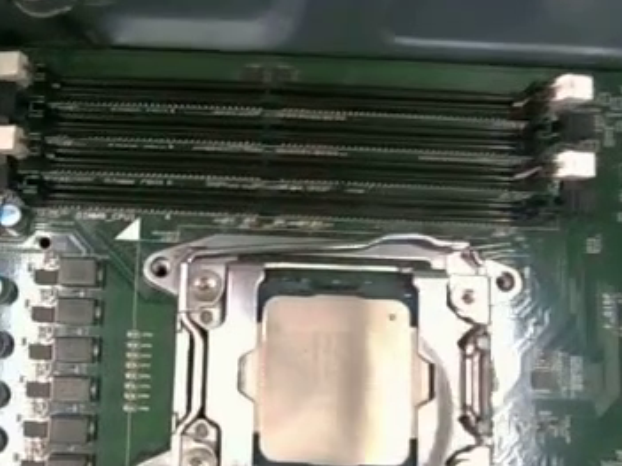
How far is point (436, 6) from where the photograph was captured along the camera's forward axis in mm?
184

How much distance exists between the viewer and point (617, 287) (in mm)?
205

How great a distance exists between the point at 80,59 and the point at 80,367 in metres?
0.085

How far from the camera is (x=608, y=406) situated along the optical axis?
19.8cm

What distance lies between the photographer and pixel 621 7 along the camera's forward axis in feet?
0.614

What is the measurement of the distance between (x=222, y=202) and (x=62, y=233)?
0.044 metres

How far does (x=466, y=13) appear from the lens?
0.188m

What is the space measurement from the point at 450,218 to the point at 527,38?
53mm

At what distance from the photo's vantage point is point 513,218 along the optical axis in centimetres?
20.3

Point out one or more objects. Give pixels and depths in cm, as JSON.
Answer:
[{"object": "cpu cover", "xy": [470, 369], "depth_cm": 18.9}]

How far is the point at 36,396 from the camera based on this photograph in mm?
174

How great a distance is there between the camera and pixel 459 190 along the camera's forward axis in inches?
7.96

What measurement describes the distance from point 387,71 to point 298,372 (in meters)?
0.088

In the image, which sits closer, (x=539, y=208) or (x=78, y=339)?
(x=78, y=339)

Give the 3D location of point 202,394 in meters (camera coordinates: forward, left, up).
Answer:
(0.179, 0.028, -0.042)

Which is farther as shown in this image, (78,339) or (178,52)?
(178,52)

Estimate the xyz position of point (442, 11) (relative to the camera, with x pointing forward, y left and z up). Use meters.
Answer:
(0.188, -0.033, 0.056)
